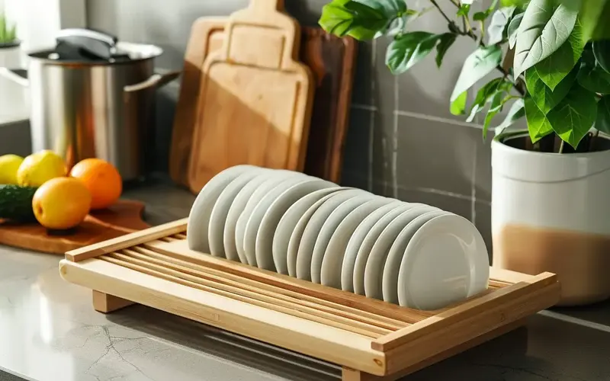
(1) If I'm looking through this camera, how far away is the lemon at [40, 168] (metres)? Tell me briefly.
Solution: Approximately 1.73 m.
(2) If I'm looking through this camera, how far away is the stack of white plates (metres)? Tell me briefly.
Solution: Approximately 1.28 m.
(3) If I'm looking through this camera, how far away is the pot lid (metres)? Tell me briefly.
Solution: Approximately 1.88 m.
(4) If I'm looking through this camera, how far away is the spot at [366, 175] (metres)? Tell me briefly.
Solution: Approximately 1.77 m.
